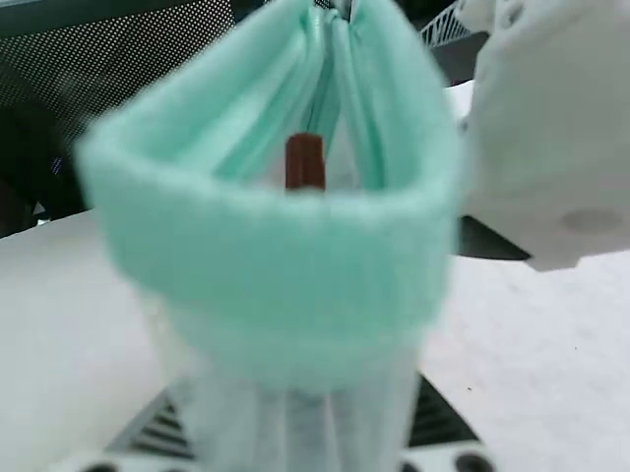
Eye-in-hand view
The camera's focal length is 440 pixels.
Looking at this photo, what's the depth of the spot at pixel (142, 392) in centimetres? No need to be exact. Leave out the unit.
28
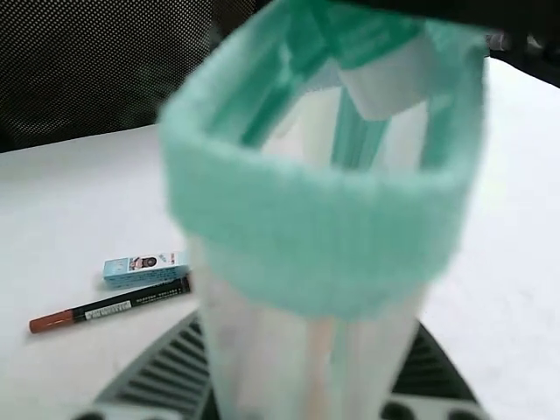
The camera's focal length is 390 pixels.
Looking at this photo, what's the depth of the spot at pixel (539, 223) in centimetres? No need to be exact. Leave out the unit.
36
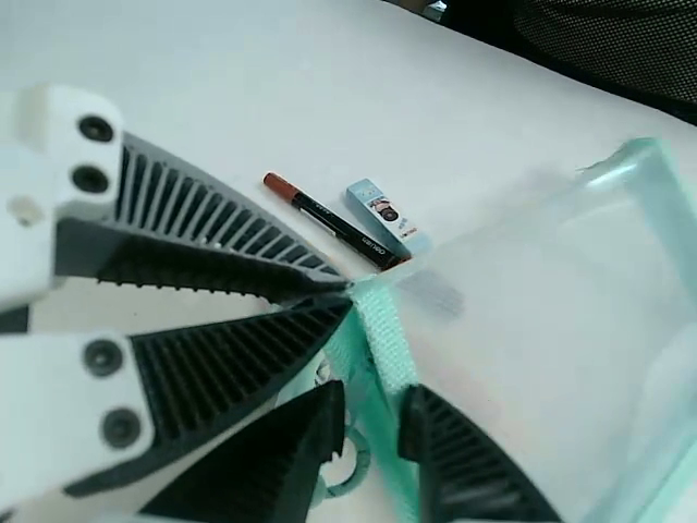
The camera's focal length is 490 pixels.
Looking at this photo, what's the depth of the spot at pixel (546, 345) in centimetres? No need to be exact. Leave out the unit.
21
